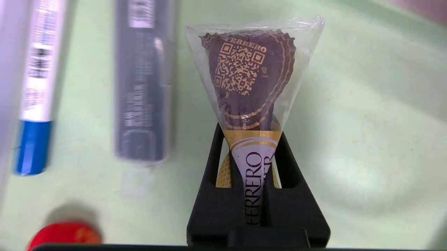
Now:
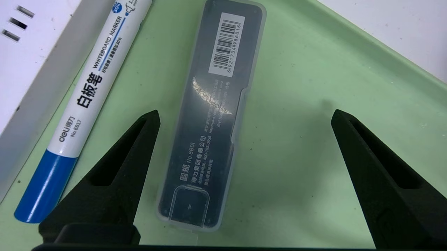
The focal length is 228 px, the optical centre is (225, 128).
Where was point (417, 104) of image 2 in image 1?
[347, 19]
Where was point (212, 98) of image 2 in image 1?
[137, 50]
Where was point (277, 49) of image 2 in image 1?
out of view
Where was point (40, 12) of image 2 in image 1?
out of view
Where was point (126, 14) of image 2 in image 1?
out of view
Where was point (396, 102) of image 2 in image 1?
[325, 20]
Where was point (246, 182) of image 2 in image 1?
[190, 121]
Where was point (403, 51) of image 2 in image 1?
out of view
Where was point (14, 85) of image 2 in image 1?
out of view
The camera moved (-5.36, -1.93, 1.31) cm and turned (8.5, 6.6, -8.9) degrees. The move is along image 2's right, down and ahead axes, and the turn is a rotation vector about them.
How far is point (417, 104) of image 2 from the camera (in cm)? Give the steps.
Same point in image 1: (347, 19)
Lens distortion: small
With the camera's turn undone = (347, 19) rotated by (-8.5, -6.6, 8.9) degrees = (321, 78)
Parallax in x = 321 - 417 = -96 px
Pixels from centre = 321 - 225 = 96 px
Depth = (focal length * move right - pixels from centre * move ahead) / parallax = (228 * (-5.36) - 96 * 1.31) / (-96) = (-1222.08 - 125.76) / (-96) = -1347.84 / (-96) = 14.0 cm
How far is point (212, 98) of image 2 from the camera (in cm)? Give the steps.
Same point in image 1: (137, 50)
Lens distortion: small
With the camera's turn undone = (137, 50) rotated by (-8.5, -6.6, 8.9) degrees = (121, 69)
Parallax in x = 121 - 212 = -91 px
Pixels from centre = 121 - 225 = -104 px
Depth = (focal length * move right - pixels from centre * move ahead) / parallax = (228 * (-5.36) - (-104) * 1.31) / (-91) = (-1222.08 - (-136.24)) / (-91) = -1085.84 / (-91) = 11.9 cm
